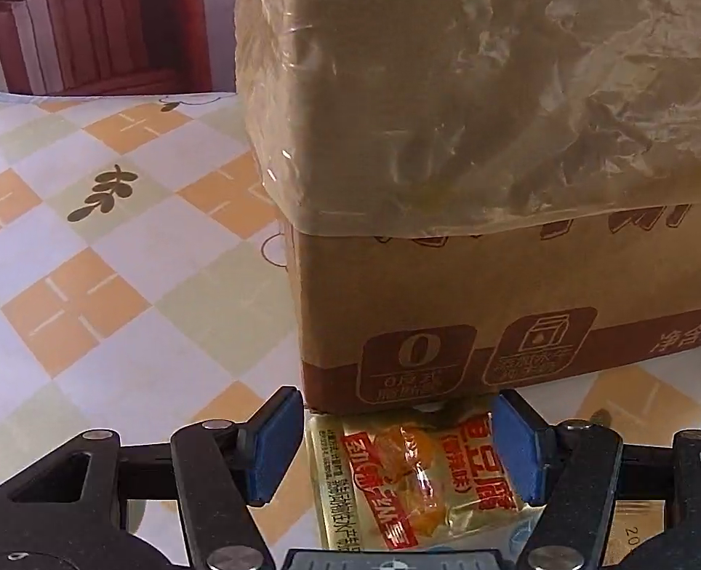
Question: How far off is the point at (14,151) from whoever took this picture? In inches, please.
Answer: 11.8 inches

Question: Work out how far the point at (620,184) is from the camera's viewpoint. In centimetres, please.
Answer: 12.1 centimetres

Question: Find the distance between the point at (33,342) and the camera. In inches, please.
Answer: 8.1 inches

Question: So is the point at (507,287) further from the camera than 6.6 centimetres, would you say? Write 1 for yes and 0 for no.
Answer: 1

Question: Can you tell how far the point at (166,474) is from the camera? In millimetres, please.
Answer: 92 millimetres

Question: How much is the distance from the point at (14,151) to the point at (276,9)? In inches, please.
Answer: 11.4 inches

